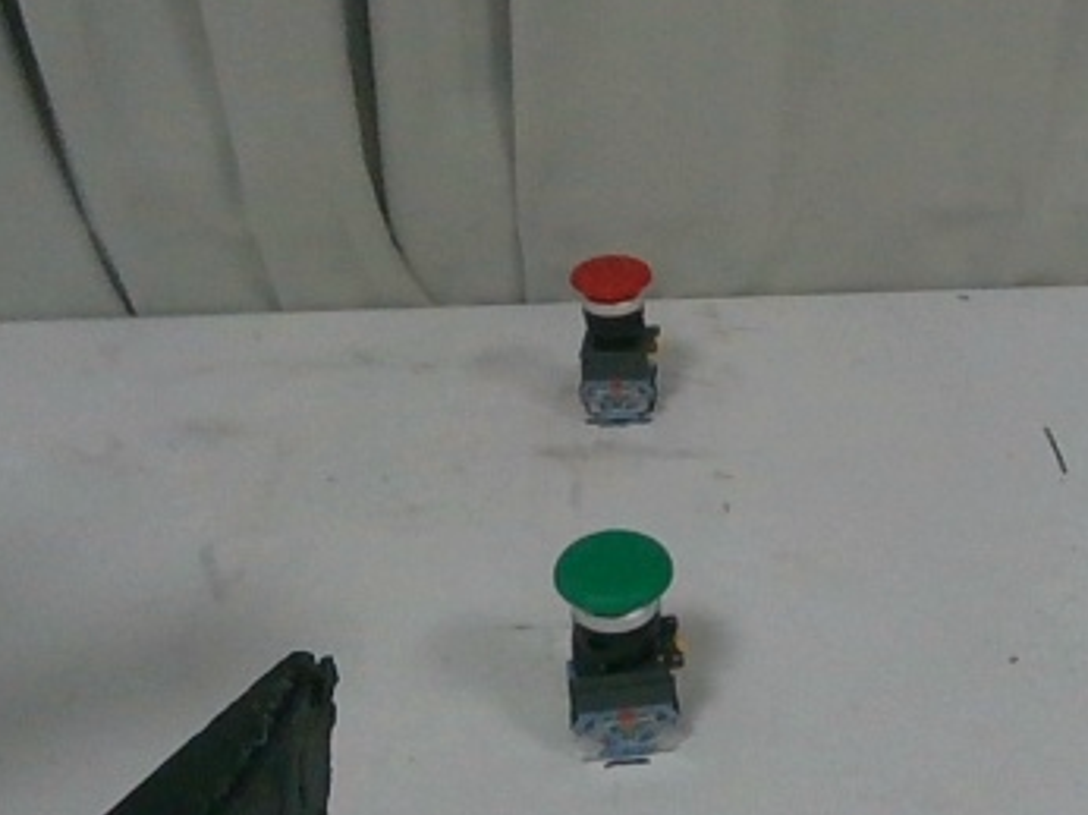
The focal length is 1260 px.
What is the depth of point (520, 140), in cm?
65.7
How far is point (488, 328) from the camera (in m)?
0.710
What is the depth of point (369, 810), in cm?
42.2
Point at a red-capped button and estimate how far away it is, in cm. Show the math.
Pixel: (611, 281)
Endpoints: (570, 280), (649, 280)
Span in pixels = 649 - 570 = 79 px
Real span ≈ 3.8 cm
Depth = focal length × real span / span in pixels = 1260 × 3.8 / 79 = 60.6 cm
